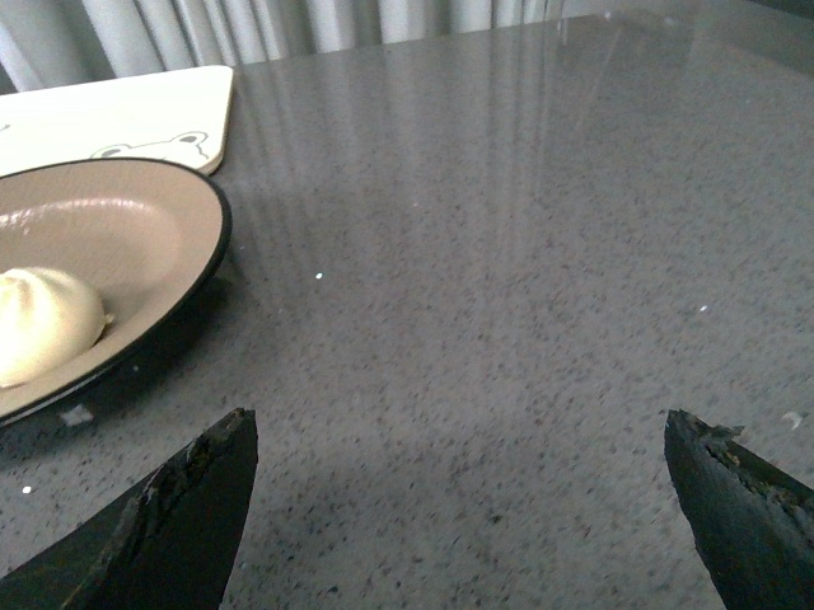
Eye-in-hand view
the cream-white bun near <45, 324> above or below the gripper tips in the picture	above
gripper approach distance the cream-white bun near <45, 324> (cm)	9.7
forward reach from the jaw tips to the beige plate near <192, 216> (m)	0.186
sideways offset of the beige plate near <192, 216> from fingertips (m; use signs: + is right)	-0.125
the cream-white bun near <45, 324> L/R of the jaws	left
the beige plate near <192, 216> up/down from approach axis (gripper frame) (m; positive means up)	-0.023
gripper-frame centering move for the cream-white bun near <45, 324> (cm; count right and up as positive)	(-15.5, -3.7)
